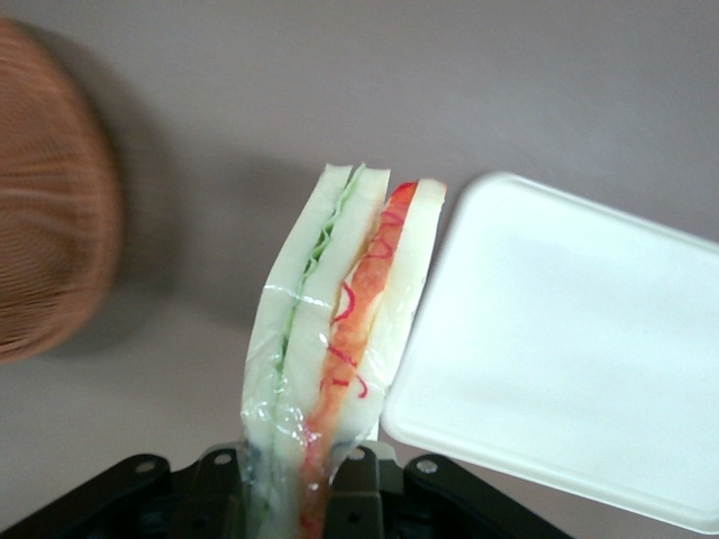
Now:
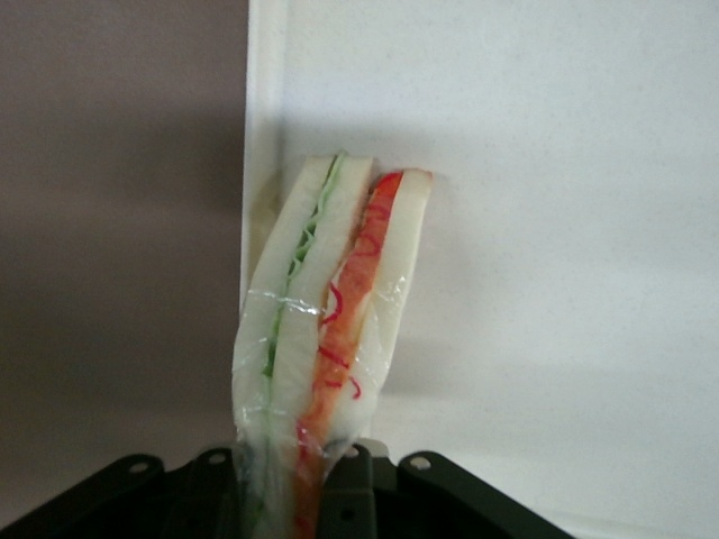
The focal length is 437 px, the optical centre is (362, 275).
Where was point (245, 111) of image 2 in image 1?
[439, 243]
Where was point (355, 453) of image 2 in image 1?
on the gripper
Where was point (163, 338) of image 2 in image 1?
hidden
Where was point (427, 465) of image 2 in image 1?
on the gripper
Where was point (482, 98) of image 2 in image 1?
[544, 259]
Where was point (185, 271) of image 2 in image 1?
hidden
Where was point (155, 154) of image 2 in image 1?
hidden
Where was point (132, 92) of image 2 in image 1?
hidden
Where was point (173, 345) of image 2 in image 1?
hidden
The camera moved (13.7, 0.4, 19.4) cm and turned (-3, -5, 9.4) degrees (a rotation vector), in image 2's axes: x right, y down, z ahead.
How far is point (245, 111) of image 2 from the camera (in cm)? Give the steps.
In image 1: (439, 243)
Lens distortion: small
Corrected for the turn = (439, 243) rotated by (3, 5, -9.4) degrees = (471, 203)
Disparity in x = 471 - 245 = 226 px
Pixels from centre = 471 - 362 = 109 px
Depth = (focal length · move right - pixels from centre · move ahead) / disparity = (437 · 13.7 - 109 · 19.4) / 226 = (5986.9 - 2114.6) / 226 = 3872.3 / 226 = 17.1 cm
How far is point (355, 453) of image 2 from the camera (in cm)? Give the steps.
In image 1: it moves with the camera, so can't triangulate
Estimated depth ≈ 11.7 cm
